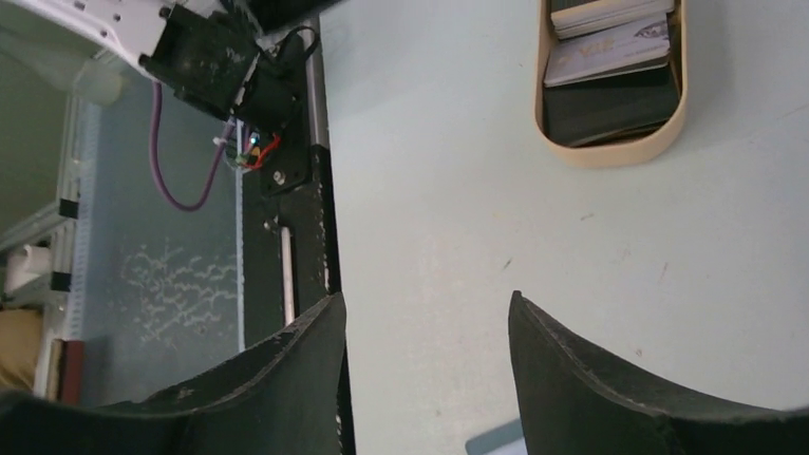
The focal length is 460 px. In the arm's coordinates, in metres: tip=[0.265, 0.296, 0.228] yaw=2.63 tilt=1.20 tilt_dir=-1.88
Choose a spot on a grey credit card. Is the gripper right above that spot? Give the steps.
Grey credit card: at (496, 449)
Going straight down, the gripper lands at: (562, 342)
Error right in the image ≈ -0.051 m
Error up in the image ≈ -0.076 m
Image right, in the arm's axes = (cos(yaw), sin(yaw)) = (cos(2.63), sin(2.63)) = (-0.872, 0.490)
Image up, in the arm's axes = (-sin(yaw), cos(yaw)) = (-0.490, -0.872)
Move = error right × image right + error up × image up = -0.051 × (-0.872, 0.490) + (-0.076) × (-0.490, -0.872) = (0.082, 0.041) m
Goal = tip + move = (0.265, 0.296) + (0.082, 0.041) = (0.347, 0.337) m
Length of the move = √(0.082² + 0.041²) = 0.092 m
Lined up (within 0.02 m)? 0.092 ≥ 0.02, so no
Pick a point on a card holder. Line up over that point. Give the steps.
Card holder: at (629, 152)
Going straight down, the gripper lands at: (562, 342)
Error right in the image ≈ 0.062 m
Error up in the image ≈ 0.123 m
Image right, in the arm's axes = (cos(yaw), sin(yaw)) = (cos(2.63), sin(2.63)) = (-0.872, 0.490)
Image up, in the arm's axes = (-sin(yaw), cos(yaw)) = (-0.490, -0.872)
Move = error right × image right + error up × image up = 0.062 × (-0.872, 0.490) + 0.123 × (-0.490, -0.872) = (-0.114, -0.077) m
Goal = tip + move = (0.265, 0.296) + (-0.114, -0.077) = (0.151, 0.219) m
Length of the move = √((-0.114)² + (-0.077)²) = 0.138 m
Lined up before moving (within 0.02 m)? 0.138 ≥ 0.02, so no
